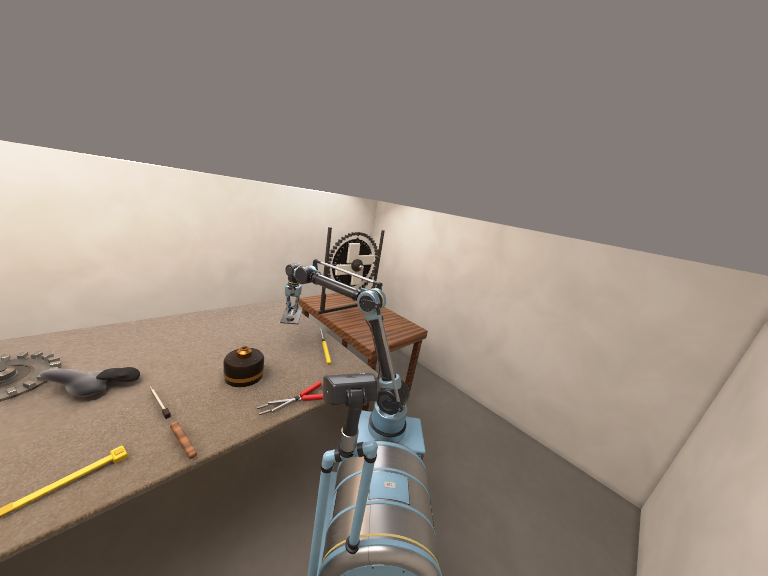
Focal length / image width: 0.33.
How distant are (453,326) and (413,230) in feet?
3.719

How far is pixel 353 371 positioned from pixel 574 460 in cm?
198.4

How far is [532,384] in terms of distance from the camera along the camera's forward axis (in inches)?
92.40

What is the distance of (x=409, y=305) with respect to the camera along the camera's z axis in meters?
3.225

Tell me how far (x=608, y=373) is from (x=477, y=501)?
1.283 m

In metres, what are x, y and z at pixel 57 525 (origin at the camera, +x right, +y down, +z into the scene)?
(-0.920, 0.669, 0.773)

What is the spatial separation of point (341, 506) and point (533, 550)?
1.315 m

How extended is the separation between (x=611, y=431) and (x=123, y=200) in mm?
3787

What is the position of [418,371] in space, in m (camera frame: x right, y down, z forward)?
(0.384, 0.929, 3.052)

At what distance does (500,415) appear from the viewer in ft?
8.468

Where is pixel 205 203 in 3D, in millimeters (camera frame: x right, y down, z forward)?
(-1416, -670, 2176)

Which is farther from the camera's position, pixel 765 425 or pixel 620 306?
pixel 620 306

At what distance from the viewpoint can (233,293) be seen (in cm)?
256.3

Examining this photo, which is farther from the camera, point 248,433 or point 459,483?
point 459,483

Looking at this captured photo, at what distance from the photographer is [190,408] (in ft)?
3.982

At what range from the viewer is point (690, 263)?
163.5cm

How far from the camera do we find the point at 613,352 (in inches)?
76.27

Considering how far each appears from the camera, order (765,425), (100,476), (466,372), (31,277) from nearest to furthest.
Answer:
1. (100,476)
2. (765,425)
3. (31,277)
4. (466,372)

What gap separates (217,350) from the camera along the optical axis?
5.347 ft

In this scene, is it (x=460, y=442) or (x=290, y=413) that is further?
(x=460, y=442)

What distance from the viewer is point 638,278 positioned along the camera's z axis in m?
1.803

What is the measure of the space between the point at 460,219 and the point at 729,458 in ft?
7.106

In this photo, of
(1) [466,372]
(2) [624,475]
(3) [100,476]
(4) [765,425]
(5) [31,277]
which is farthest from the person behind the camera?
(1) [466,372]
